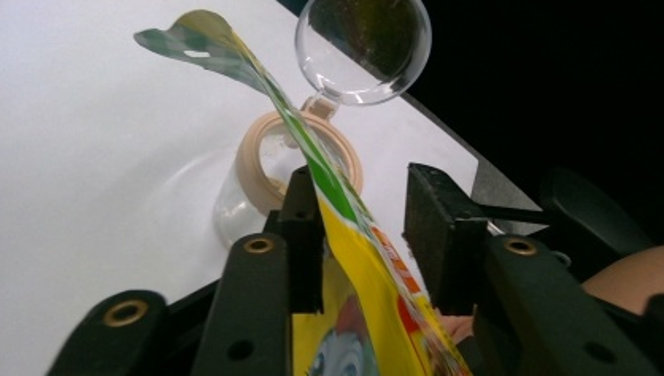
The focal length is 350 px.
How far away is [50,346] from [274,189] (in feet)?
0.50

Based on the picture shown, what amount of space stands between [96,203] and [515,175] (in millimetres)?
1393

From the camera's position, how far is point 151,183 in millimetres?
258

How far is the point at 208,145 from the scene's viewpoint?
29.4cm

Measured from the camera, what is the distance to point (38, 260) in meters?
0.21

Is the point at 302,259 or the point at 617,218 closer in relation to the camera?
the point at 302,259

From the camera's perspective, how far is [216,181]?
0.28m

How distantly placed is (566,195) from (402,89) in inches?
10.79

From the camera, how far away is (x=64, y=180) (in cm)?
23.2

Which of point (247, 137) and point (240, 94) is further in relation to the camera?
point (240, 94)

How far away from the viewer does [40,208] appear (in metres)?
0.22

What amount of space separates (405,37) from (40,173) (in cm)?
25.2

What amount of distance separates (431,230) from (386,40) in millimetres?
161

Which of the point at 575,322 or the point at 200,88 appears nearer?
the point at 575,322

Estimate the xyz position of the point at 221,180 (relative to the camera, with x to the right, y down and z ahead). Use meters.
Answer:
(-0.091, -0.007, 0.286)

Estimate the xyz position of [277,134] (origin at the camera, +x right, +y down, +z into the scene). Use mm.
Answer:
(-35, -35, 221)

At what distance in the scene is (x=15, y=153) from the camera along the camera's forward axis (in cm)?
22.6

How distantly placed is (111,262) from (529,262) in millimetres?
242

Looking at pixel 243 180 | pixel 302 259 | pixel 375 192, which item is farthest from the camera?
pixel 375 192

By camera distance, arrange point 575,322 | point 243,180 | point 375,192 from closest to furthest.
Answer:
1. point 575,322
2. point 243,180
3. point 375,192

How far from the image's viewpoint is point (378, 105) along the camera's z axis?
0.42 meters

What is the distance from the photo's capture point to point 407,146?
41.1 centimetres

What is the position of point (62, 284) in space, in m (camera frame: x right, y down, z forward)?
(-0.162, 0.058, 0.206)
